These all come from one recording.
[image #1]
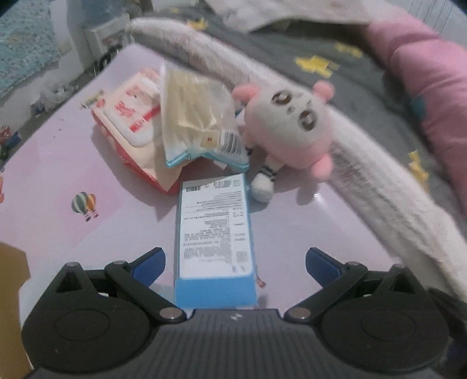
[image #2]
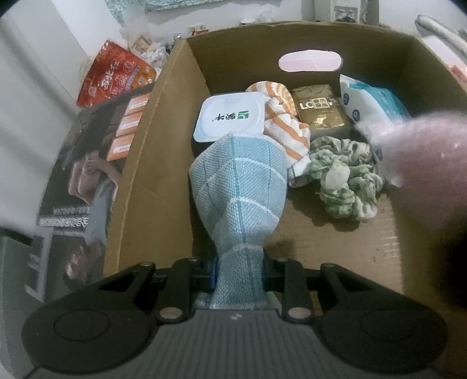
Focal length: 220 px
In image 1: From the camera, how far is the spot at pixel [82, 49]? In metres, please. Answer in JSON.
{"estimate_m": 0.95}
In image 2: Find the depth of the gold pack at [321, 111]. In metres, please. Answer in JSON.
{"estimate_m": 0.21}
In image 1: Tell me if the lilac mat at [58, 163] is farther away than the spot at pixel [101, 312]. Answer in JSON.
{"estimate": true}
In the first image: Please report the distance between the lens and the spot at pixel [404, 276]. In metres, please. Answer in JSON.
{"estimate_m": 0.07}
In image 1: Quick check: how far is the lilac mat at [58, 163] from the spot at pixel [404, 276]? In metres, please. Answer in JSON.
{"estimate_m": 0.41}
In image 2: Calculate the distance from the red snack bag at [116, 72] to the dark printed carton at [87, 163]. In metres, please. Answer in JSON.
{"estimate_m": 0.89}
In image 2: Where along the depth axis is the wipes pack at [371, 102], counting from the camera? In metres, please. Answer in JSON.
{"estimate_m": 0.17}
